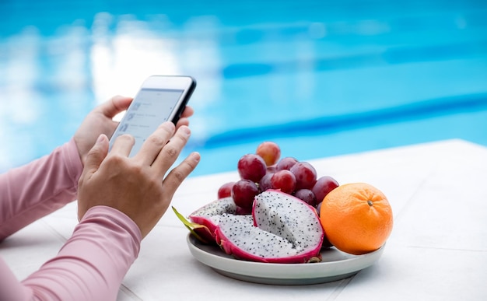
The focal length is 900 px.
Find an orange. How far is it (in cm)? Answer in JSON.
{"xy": [356, 218], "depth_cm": 92.1}
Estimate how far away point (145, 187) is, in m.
0.906
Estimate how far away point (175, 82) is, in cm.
113.4
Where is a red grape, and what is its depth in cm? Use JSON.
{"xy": [244, 193], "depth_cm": 101.0}
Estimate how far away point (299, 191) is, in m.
1.011
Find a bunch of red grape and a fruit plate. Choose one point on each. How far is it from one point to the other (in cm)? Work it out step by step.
Bunch of red grape: at (275, 177), depth ≈ 100.3 cm
Fruit plate: at (283, 271), depth ≈ 90.2 cm
Difference across the image ≈ 9.1 cm
Depth difference = 100.3 − 90.2 = 10.1 cm
Straight-line distance = √(difference across the image² + depth difference²) = √(9.1² + 10.1²) = 13.6 cm
